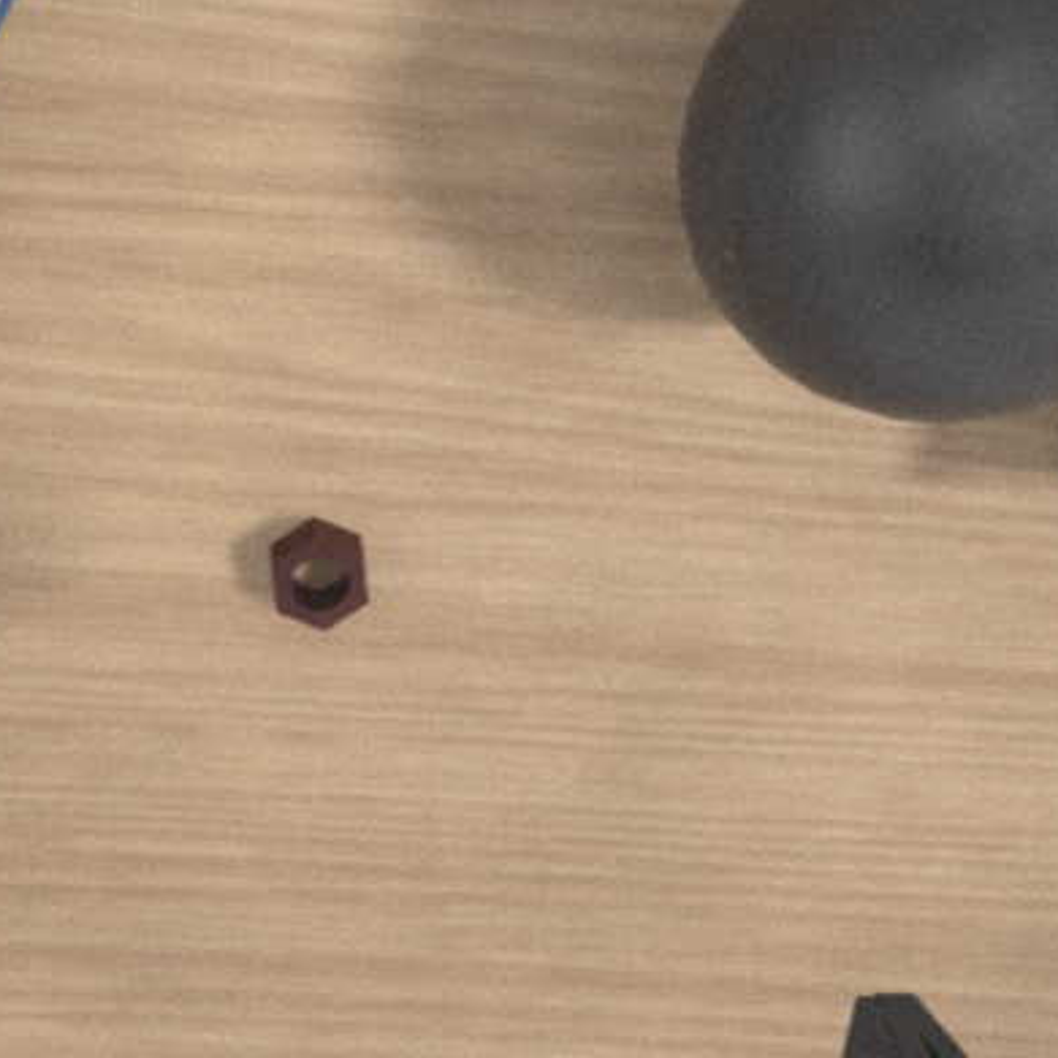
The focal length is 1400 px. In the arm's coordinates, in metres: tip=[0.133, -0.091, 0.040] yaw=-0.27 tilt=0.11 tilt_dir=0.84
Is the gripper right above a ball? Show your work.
Ball: pixel (958, 155)
Going straight down, the gripper lands at: (305, 548)
Gap right in the image ≈ 0.059 m
Gap up in the image ≈ 0.062 m
Image right, in the arm's axes = (cos(yaw), sin(yaw)) = (cos(-0.27), sin(-0.27)) = (0.964, -0.267)
Image up, in the arm's axes = (-sin(yaw), cos(yaw)) = (0.267, 0.964)
Move = gap right × image right + gap up × image up = 0.059 × (0.964, -0.267) + 0.062 × (0.267, 0.964) = (0.073, 0.044) m
Goal = tip + move = (0.133, -0.091) + (0.073, 0.044) = (0.206, -0.047) m
Length of the move = √(0.073² + 0.044²) = 0.085 m
Lined up (within 0.02 m)? 0.085 ≥ 0.02, so no
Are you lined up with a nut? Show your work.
Nut: pixel (329, 598)
Going straight down, the gripper lands at: (305, 548)
Gap right in the image ≈ 0.004 m
Gap up in the image ≈ -0.009 m
Image right, in the arm's axes = (cos(yaw), sin(yaw)) = (cos(-0.27), sin(-0.27)) = (0.964, -0.267)
Image up, in the arm's axes = (-sin(yaw), cos(yaw)) = (0.267, 0.964)
Move = gap right × image right + gap up × image up = 0.004 × (0.964, -0.267) + (-0.009) × (0.267, 0.964) = (0.001, -0.010) m
Goal = tip + move = (0.133, -0.091) + (0.001, -0.010) = (0.134, -0.101) m
Length of the move = √(0.001² + (-0.010)²) = 0.010 m
Lined up (within 0.02 m)? 0.010 < 0.02, so yes
